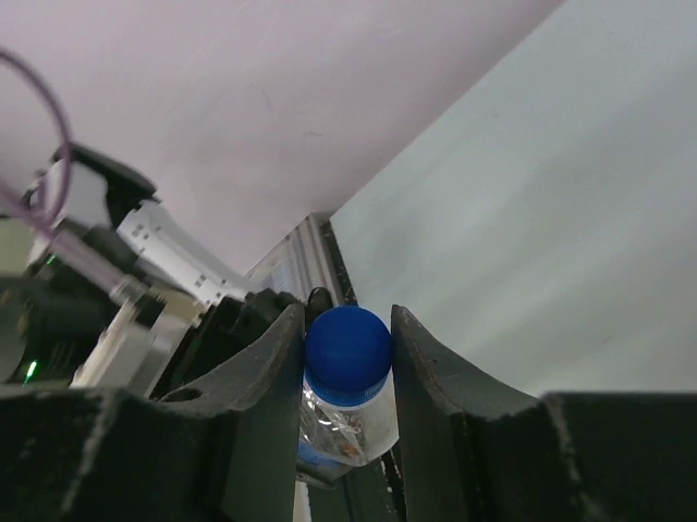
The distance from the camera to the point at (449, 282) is 0.550 metres.
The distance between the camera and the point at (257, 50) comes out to 0.658 metres.
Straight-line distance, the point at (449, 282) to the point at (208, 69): 0.490 metres.
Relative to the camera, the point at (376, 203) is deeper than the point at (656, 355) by 0.386 metres.
